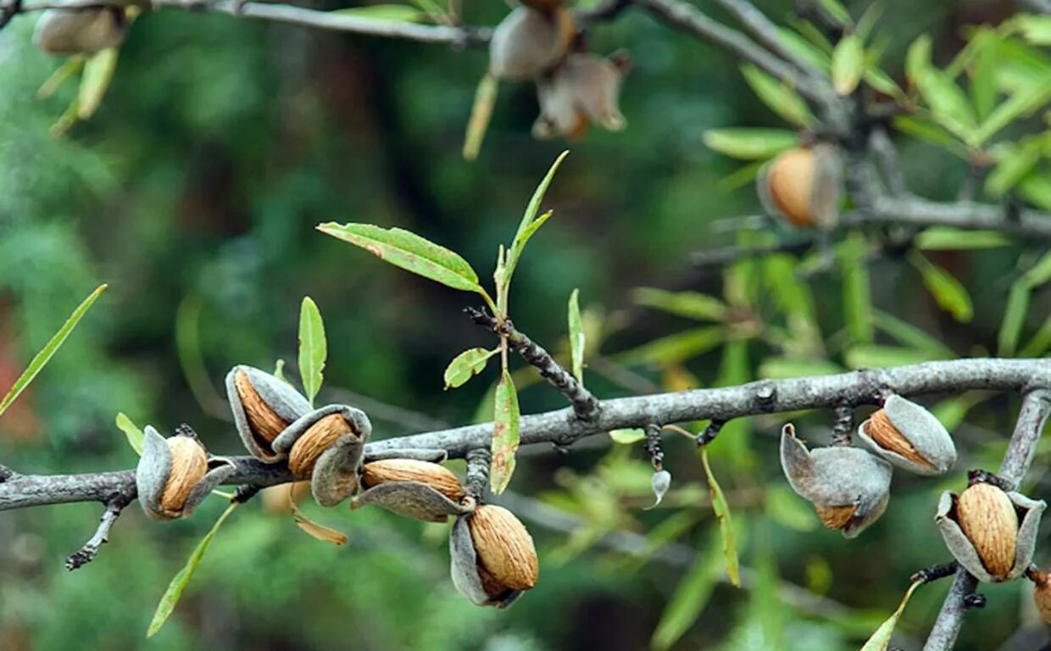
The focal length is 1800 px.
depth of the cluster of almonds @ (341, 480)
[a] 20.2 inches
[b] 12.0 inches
a
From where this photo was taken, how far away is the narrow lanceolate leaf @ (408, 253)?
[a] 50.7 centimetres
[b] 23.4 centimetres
a
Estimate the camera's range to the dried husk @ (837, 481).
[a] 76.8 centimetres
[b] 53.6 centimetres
b
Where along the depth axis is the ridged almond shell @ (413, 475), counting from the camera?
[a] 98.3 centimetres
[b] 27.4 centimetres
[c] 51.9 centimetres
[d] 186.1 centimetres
c
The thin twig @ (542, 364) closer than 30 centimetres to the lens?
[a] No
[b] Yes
a
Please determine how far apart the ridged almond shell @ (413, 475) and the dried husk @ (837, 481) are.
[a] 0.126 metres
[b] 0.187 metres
a
